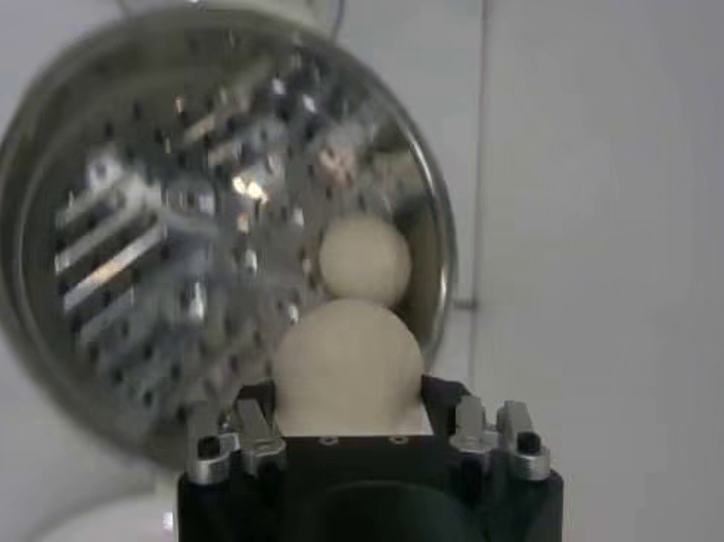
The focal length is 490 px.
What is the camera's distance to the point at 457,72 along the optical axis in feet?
2.259

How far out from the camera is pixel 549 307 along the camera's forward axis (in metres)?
0.562

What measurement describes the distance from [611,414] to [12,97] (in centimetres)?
64.0

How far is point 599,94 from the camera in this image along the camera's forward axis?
21.37 inches

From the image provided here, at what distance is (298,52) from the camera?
350 millimetres

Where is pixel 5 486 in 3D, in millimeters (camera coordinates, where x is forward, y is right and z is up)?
(389, -306, -185)

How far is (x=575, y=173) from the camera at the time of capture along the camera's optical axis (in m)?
0.558

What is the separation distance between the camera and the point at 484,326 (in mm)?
632

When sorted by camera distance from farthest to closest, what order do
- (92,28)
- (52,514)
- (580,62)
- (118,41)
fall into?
(580,62) > (92,28) > (52,514) > (118,41)

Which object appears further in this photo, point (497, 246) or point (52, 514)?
point (497, 246)

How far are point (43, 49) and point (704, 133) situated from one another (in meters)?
0.636

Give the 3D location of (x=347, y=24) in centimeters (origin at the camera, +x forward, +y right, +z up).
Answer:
(61.6, -2.0, 31.1)

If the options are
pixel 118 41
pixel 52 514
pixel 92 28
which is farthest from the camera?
pixel 92 28

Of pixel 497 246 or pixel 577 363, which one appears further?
pixel 497 246

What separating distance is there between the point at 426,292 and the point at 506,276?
1.032 ft

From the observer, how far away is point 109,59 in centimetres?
30.4

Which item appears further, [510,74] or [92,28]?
[510,74]

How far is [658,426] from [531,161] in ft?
1.086

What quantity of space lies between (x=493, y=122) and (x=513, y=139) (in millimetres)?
56

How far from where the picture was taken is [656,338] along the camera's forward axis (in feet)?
1.503

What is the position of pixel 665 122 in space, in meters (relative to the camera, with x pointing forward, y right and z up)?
(0.492, 0.294, 0.144)

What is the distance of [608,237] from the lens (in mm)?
513

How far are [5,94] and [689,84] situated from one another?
2.137 feet
